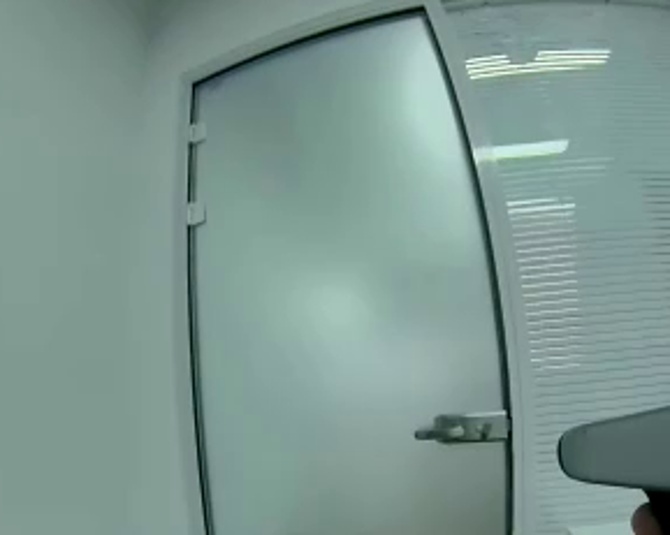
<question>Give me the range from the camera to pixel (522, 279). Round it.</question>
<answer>0.78 meters.</answer>
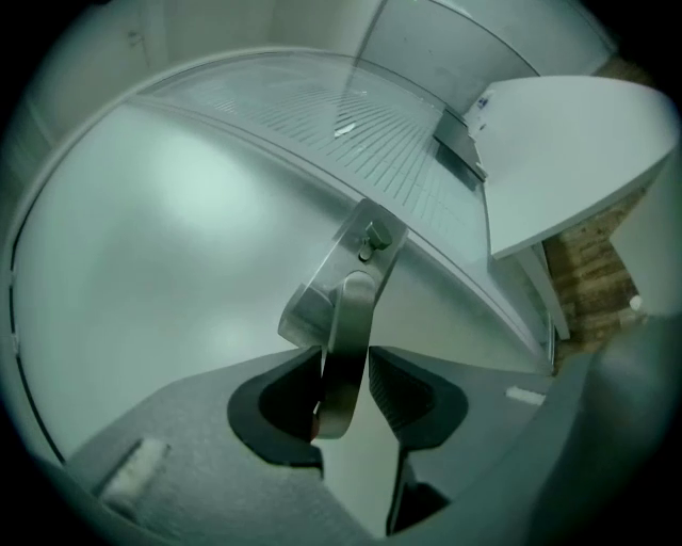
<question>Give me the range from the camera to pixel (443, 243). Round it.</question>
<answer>0.23 meters.</answer>
